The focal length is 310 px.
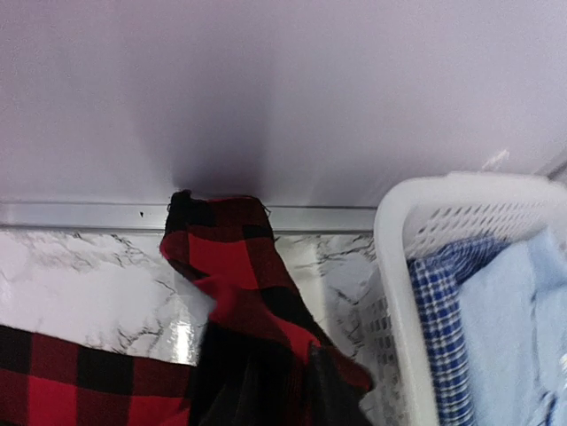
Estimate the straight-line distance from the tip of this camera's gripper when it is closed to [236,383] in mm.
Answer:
27

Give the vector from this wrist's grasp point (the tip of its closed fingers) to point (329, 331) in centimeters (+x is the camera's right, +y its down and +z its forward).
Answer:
(3.7, 3.5, 11.3)

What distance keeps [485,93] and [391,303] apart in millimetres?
131

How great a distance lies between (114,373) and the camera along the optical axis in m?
0.158

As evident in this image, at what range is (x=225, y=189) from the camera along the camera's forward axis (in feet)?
0.691

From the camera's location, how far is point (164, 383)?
6.46 inches

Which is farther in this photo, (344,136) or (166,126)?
(344,136)

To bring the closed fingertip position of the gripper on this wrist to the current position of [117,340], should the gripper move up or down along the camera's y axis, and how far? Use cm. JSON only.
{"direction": "down", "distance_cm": 3.3}

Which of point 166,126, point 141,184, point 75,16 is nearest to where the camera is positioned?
point 75,16

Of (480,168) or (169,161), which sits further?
(480,168)

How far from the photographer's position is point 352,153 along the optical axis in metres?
0.186

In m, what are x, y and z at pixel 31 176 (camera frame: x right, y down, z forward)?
(-0.172, -0.025, 0.166)

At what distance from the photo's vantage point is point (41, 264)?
0.578ft

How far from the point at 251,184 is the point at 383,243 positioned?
0.356ft

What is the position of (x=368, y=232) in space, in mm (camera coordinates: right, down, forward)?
(79, 18, 252)

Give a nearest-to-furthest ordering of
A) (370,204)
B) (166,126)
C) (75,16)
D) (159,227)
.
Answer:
1. (75,16)
2. (166,126)
3. (159,227)
4. (370,204)

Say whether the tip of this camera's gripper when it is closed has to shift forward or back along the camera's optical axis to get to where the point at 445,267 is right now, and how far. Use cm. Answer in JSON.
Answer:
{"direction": "forward", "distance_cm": 2.7}

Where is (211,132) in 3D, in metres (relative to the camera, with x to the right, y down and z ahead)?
(-0.035, -0.042, 0.158)

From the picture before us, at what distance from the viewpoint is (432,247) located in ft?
0.609

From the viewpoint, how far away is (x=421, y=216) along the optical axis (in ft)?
0.497

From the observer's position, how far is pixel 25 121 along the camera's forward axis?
0.124 m

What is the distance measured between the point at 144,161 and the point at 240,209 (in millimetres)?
72

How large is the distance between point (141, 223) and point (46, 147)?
89 millimetres

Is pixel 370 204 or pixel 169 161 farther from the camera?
pixel 370 204

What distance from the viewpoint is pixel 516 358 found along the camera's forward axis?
145 millimetres

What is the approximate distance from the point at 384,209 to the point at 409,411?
9.0 cm

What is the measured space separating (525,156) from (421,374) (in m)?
0.215
